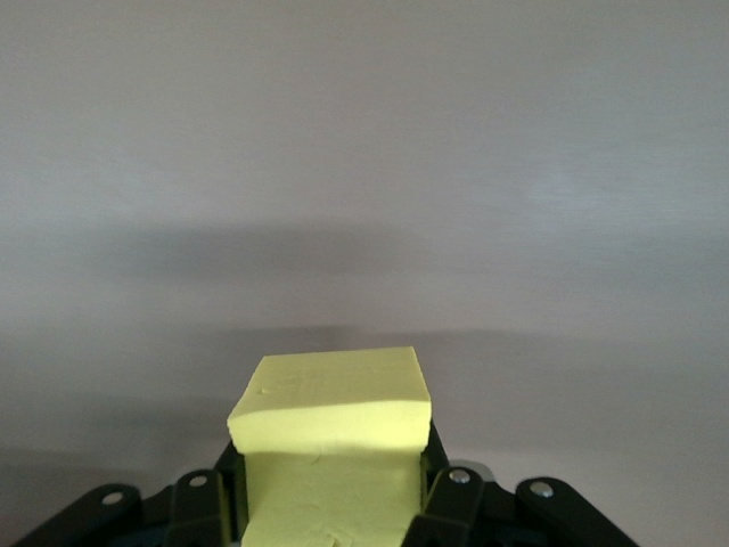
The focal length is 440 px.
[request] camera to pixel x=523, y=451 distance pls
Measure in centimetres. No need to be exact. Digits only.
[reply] 25
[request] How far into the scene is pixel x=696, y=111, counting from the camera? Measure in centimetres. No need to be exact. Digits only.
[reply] 22
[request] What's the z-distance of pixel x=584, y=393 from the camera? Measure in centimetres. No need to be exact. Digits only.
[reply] 24
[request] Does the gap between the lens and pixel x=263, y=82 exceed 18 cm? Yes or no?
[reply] Yes
